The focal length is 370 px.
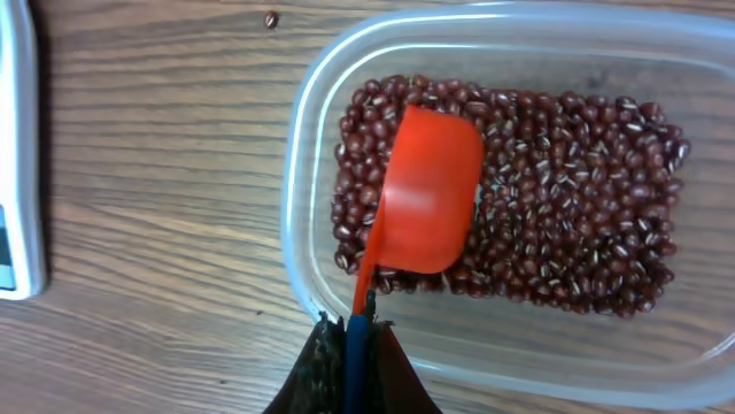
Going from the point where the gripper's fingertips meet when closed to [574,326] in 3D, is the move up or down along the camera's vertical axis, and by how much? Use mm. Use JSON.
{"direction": "down", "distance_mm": 25}

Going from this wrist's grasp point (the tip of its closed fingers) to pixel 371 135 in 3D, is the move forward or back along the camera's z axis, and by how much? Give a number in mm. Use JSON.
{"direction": "forward", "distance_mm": 59}

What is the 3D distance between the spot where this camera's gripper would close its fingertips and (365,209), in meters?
0.068

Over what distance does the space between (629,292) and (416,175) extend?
0.102 meters

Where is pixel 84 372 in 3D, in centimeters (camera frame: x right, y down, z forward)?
(-18.2, 10.8, 23.9)

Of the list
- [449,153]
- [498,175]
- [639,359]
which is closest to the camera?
[449,153]

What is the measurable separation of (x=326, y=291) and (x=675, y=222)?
0.568 ft

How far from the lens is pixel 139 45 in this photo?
0.211 metres

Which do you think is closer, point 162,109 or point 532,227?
point 532,227

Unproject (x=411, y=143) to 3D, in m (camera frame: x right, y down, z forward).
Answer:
(0.016, -0.022, 0.131)

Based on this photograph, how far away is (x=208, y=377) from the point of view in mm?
223

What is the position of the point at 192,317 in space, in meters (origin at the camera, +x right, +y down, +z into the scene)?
(-0.103, 0.067, 0.221)

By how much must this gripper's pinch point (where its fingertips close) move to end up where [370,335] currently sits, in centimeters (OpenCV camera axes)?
(0.1, -0.6, -1.2)

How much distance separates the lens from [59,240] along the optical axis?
0.233 meters

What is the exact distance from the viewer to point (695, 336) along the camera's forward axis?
0.574 ft

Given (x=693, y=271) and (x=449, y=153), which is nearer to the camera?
(x=449, y=153)

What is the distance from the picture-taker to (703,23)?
6.41 inches

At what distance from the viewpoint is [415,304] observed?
0.647ft

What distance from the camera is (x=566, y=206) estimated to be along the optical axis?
0.157 meters

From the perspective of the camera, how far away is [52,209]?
0.759 ft

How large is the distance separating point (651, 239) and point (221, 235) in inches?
8.16

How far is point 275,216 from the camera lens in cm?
20.6

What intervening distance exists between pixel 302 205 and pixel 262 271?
1.81 inches

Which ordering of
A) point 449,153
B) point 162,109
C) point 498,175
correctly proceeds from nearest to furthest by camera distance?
point 449,153, point 498,175, point 162,109

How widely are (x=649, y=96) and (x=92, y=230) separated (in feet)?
1.020

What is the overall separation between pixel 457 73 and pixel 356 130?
6.4cm
